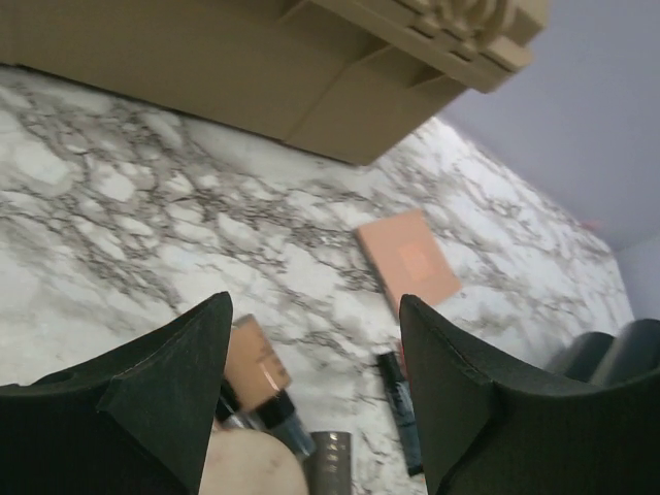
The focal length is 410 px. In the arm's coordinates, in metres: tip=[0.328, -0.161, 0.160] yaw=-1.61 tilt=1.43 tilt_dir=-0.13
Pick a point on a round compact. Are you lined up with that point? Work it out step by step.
Round compact: pixel (254, 465)
Going straight down, the gripper lands at: (187, 379)
Error right in the picture ≈ 0.039 m
Error up in the picture ≈ -0.049 m
Picture right, in the arm's axes = (cos(yaw), sin(yaw)) = (cos(-1.61), sin(-1.61)) = (-0.039, -0.999)
Picture up, in the arm's axes = (-sin(yaw), cos(yaw)) = (0.999, -0.039)
Move = error right × picture right + error up × picture up = 0.039 × (-0.039, -0.999) + (-0.049) × (0.999, -0.039) = (-0.050, -0.037) m
Goal = tip + move = (0.328, -0.161) + (-0.050, -0.037) = (0.278, -0.198) m
Length of the move = √((-0.050)² + (-0.037)²) = 0.062 m
Lined up (within 0.02 m)? 0.062 ≥ 0.02, so no
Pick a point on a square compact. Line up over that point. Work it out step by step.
Square compact: pixel (406, 259)
Going straight down, the gripper lands at: (187, 379)
Error right in the picture ≈ 0.189 m
Error up in the picture ≈ 0.140 m
Picture right, in the arm's axes = (cos(yaw), sin(yaw)) = (cos(-1.61), sin(-1.61)) = (-0.039, -0.999)
Picture up, in the arm's axes = (-sin(yaw), cos(yaw)) = (0.999, -0.039)
Move = error right × picture right + error up × picture up = 0.189 × (-0.039, -0.999) + 0.140 × (0.999, -0.039) = (0.132, -0.194) m
Goal = tip + move = (0.328, -0.161) + (0.132, -0.194) = (0.460, -0.355) m
Length of the move = √(0.132² + (-0.194)²) = 0.235 m
Lined up already (within 0.02 m)? 0.235 ≥ 0.02, so no
